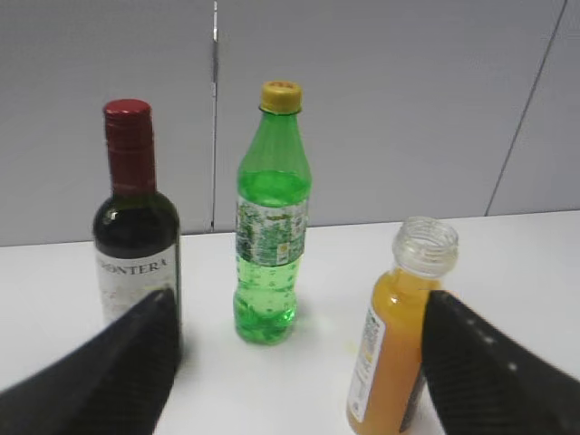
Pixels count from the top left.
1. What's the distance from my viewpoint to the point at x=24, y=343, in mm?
~428 millimetres.
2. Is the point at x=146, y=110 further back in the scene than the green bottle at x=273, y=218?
No.
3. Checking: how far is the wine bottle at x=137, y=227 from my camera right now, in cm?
~32.4 centimetres.
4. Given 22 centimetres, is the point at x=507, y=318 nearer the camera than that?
No.
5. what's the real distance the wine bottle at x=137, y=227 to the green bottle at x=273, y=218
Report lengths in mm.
~104 millimetres.
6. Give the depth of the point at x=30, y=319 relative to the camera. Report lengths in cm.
~45.7 centimetres.
